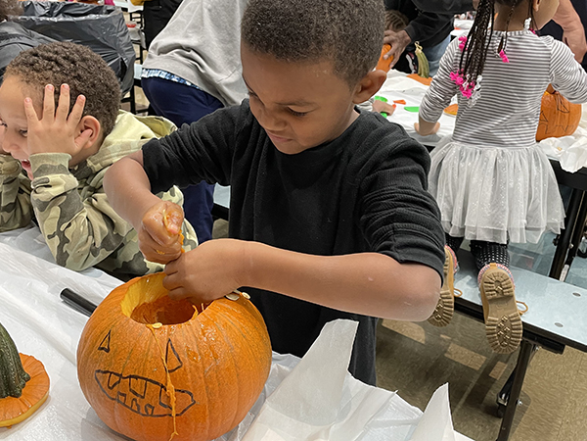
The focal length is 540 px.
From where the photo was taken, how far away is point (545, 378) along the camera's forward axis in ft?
7.03

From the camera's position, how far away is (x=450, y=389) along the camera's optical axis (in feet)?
6.88

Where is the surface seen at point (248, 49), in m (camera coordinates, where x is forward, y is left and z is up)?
(0.75, 0.06, 0.23)

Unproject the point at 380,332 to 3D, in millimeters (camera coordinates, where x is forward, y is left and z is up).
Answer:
(2378, -377, -488)

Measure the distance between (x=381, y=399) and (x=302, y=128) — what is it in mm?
432

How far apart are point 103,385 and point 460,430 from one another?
155 centimetres

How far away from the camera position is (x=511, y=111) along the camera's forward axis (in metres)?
1.85

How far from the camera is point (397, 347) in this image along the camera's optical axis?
90.5 inches

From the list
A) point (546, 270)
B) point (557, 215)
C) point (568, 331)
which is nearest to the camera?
point (568, 331)

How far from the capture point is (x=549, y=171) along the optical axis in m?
1.92

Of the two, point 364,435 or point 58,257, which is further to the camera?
point 58,257

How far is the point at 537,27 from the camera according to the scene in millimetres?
1756

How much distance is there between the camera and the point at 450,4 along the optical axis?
2.72 m

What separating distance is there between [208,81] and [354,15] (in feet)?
4.39

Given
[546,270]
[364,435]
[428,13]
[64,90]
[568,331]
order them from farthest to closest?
[428,13] → [546,270] → [568,331] → [64,90] → [364,435]

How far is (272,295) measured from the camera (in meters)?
1.07

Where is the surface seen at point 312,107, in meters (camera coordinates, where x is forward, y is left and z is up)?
(0.77, -0.03, 0.16)

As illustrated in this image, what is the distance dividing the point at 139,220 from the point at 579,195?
71.9 inches

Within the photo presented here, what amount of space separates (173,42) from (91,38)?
75 centimetres

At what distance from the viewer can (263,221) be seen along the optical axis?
1.02 metres

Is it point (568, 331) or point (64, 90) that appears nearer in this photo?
point (64, 90)

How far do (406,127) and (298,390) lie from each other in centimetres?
165
